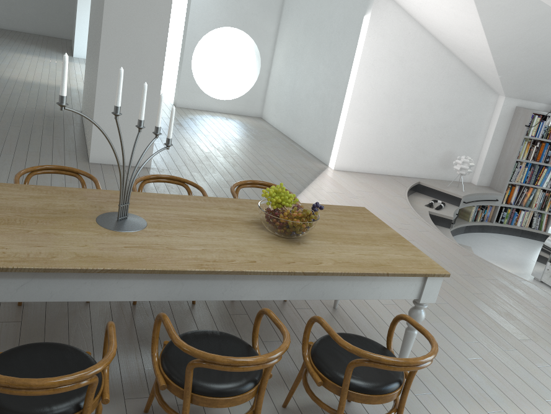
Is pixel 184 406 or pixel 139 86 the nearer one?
pixel 184 406

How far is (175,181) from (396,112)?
502cm

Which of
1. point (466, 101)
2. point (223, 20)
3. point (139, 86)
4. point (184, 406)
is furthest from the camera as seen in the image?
point (223, 20)

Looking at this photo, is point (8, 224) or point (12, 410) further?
point (8, 224)

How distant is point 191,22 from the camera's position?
32.6ft

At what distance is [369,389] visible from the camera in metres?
2.52

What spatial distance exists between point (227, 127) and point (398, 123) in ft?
9.74

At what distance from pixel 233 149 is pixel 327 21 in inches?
102

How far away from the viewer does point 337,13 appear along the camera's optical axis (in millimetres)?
8357

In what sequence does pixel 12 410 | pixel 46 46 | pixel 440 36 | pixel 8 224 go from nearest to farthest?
1. pixel 12 410
2. pixel 8 224
3. pixel 440 36
4. pixel 46 46

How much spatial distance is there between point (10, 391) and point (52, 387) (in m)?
0.13

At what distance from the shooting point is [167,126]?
8.70 meters

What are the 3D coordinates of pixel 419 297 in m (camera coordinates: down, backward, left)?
(0.52, -3.18, -0.83)

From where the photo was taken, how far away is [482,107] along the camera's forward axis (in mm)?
8712

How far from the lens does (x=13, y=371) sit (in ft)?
7.00

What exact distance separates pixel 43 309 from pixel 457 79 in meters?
6.99

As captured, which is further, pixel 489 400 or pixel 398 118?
pixel 398 118

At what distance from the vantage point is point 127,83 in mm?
6082

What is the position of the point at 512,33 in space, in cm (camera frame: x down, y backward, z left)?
(-210, -665, -287)

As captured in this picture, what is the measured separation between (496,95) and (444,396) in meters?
6.55

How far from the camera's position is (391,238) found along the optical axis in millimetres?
3508

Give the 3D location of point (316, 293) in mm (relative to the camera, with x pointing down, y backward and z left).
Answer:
(458, -2913, -216)

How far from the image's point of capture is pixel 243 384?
236cm
